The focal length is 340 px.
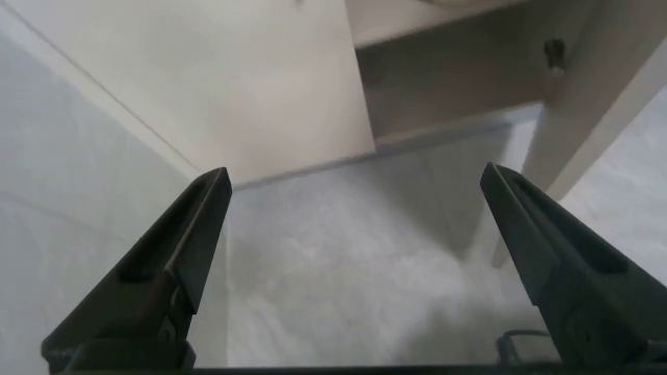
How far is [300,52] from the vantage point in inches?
21.99

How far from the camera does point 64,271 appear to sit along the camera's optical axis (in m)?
0.46

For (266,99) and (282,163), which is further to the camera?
(282,163)

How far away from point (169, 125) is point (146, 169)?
99mm

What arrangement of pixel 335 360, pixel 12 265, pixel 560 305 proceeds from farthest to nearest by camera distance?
1. pixel 335 360
2. pixel 12 265
3. pixel 560 305

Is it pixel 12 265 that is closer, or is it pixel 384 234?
pixel 12 265

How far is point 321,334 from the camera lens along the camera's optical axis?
0.79 metres

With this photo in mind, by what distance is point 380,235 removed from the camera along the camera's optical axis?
85.6 cm

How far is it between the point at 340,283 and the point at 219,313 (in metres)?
0.31

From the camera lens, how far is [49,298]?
1.441 feet

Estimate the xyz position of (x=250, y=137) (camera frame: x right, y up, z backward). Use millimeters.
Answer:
(-177, 106, -723)

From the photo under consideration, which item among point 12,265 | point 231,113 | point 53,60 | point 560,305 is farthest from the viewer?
point 231,113

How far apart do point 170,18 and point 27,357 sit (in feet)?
1.56

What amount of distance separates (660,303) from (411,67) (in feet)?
2.77

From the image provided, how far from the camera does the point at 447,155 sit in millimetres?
899

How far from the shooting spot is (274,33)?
52.2 cm

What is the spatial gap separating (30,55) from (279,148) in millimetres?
440

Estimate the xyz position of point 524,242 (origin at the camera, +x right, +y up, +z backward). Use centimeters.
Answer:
(5.5, -1.6, -9.7)

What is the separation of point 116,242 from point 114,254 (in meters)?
0.02

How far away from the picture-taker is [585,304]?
0.243ft

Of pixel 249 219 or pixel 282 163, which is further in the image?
pixel 249 219

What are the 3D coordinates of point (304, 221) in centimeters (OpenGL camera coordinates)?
(-7.7, -9.4, -91.1)

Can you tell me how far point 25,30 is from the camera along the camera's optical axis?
46.6 cm
